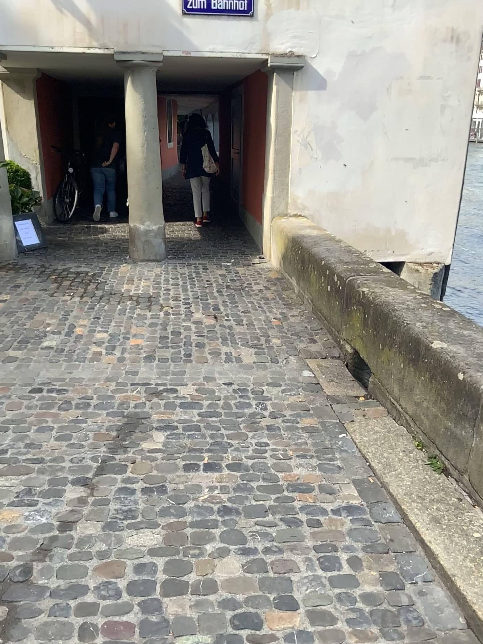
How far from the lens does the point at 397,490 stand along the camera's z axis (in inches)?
101

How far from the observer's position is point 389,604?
6.47ft

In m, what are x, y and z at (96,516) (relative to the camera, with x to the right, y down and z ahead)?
(-0.61, 0.81, 2.33)

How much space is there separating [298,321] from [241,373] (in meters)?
1.26

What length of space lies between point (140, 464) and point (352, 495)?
1.03 m

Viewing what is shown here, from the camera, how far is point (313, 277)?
4.84 m

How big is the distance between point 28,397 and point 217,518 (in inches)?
61.8

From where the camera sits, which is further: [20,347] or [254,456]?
[20,347]

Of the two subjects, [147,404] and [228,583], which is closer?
[228,583]

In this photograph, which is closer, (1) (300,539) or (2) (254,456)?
(1) (300,539)

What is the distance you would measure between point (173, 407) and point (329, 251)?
202 cm

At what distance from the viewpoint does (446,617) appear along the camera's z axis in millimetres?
1917

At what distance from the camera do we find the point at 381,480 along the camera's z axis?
105 inches

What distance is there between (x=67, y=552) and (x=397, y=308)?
7.20 ft

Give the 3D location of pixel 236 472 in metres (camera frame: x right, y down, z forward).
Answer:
(-0.03, 0.73, 2.71)

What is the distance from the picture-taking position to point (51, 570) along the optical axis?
204cm

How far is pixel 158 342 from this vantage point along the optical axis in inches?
165

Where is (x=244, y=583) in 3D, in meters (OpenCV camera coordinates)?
(0.01, 0.95, 2.03)

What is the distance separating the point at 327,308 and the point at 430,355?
6.21 ft

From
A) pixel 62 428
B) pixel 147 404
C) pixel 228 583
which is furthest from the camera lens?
pixel 147 404

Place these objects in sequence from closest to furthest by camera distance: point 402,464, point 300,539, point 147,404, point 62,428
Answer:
1. point 300,539
2. point 402,464
3. point 62,428
4. point 147,404

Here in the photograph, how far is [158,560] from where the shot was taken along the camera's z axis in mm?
2108

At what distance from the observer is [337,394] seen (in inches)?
141
